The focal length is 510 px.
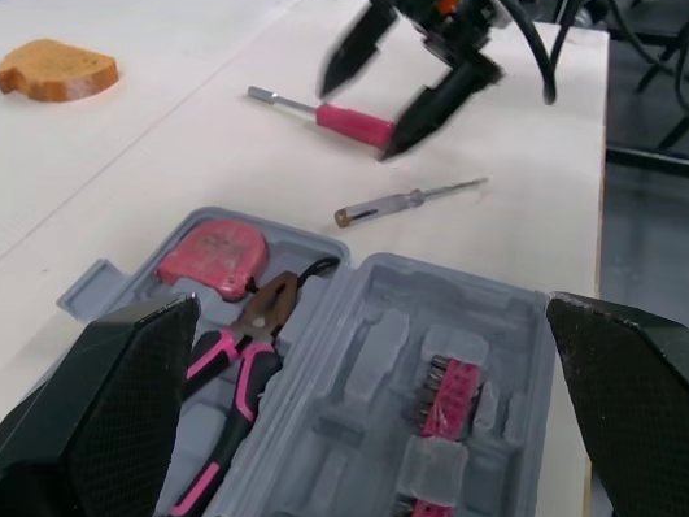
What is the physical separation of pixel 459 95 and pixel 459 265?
11.1 centimetres

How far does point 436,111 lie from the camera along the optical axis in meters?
0.311

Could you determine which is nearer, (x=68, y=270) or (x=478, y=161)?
(x=68, y=270)

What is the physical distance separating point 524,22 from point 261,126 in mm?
260

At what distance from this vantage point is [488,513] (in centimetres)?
23.2

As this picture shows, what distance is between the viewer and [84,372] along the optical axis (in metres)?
0.065

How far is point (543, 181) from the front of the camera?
424mm

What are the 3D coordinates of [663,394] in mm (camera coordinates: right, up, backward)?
(43, -18, -69)

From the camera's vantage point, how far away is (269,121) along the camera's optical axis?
480mm

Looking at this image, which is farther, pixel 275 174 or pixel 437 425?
pixel 275 174

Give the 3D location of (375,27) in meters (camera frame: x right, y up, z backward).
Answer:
(0.020, 0.149, -0.334)

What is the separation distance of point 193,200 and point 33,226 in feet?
0.389

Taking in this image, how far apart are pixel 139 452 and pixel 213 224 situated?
287mm

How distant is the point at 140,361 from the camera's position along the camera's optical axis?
72 millimetres

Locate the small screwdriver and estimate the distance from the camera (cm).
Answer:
(408, 201), 39.8 cm

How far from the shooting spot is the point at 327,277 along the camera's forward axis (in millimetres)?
331

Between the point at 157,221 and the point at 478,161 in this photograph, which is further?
the point at 478,161

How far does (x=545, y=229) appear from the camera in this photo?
15.02 inches
